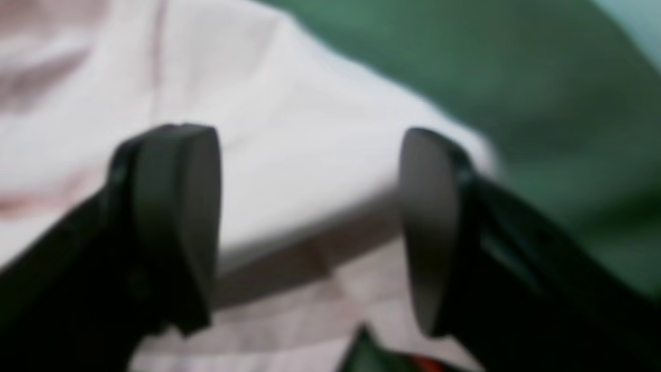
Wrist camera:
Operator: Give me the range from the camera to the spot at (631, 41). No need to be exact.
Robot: That's 9 in.
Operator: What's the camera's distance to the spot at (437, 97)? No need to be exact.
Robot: Its depth is about 9 in.
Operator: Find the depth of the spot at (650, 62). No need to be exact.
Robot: I'd estimate 9 in.
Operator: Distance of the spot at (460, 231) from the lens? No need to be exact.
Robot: 3 in or so.
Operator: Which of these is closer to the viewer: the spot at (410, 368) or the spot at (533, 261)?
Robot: Closer: the spot at (533, 261)
